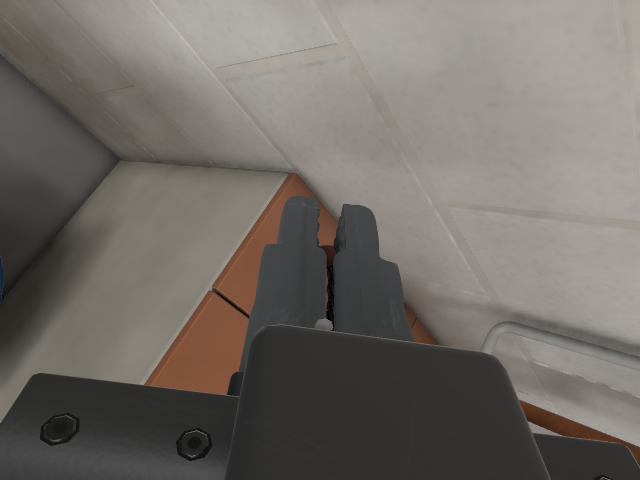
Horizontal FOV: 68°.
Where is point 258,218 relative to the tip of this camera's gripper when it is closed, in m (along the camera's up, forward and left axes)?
(0.027, 0.453, 0.081)

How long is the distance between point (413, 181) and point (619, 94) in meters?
0.224

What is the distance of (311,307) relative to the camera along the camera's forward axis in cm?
10.7

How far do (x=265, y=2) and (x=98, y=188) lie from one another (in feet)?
2.510

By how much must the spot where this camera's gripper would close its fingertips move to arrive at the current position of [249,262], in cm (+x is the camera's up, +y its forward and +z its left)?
(-3.0, 43.8, 9.0)

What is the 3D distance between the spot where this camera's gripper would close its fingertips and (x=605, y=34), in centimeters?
22.2

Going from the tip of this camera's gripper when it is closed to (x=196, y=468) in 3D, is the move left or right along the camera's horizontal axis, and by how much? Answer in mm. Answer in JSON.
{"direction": "left", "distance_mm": 17}

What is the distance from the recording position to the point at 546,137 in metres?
0.349

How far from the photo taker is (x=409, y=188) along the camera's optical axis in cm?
51.1

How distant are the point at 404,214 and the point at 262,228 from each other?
0.179m

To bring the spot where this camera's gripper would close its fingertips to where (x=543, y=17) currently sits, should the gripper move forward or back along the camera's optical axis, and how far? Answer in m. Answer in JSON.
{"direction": "forward", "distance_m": 0.116}

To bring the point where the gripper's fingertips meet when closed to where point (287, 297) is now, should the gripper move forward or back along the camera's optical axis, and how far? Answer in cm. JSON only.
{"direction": "back", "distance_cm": 5.1}

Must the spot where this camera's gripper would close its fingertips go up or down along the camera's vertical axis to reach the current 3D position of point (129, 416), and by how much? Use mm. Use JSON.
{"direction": "down", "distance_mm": 26}

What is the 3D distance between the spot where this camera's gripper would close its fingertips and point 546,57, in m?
0.226

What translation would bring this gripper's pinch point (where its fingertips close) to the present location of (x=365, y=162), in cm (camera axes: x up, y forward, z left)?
(8.3, 35.5, -4.8)

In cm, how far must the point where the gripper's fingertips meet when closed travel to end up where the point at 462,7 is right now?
21.8

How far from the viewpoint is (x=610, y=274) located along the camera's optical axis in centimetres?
45.1

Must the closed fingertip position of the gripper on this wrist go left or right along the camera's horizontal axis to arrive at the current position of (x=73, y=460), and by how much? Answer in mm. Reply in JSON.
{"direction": "left", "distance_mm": 33}

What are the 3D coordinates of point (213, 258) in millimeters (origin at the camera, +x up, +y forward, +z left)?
(-24, 608, 137)

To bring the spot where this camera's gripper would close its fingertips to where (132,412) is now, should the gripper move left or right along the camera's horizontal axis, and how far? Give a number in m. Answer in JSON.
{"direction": "left", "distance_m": 0.028}
